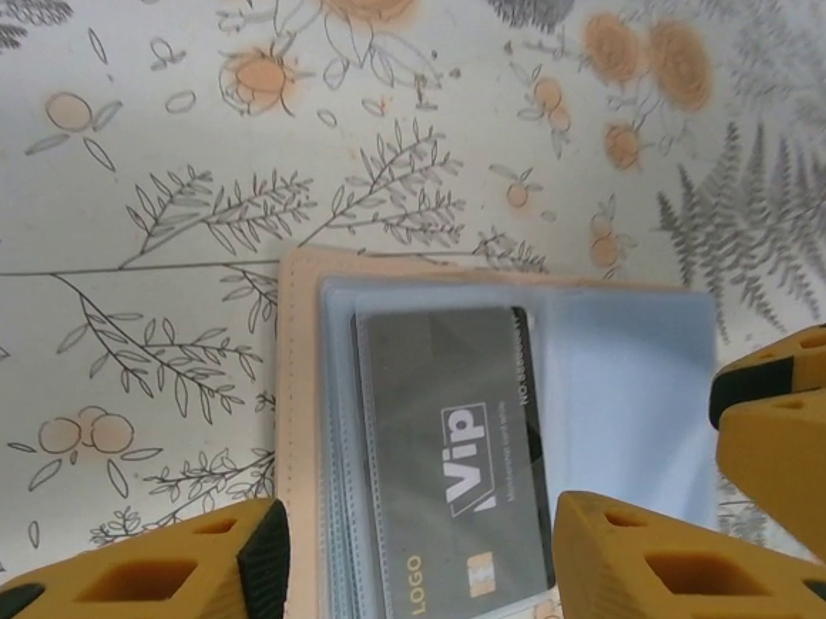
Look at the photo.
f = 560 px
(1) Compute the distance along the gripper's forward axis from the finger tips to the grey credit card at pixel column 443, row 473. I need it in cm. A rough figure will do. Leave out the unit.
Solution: 5
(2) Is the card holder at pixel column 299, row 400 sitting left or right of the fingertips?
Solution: left
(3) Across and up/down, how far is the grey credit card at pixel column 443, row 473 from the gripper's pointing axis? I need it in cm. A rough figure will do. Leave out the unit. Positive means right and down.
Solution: (1, 4)
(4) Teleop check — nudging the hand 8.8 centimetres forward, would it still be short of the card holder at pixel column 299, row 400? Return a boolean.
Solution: false
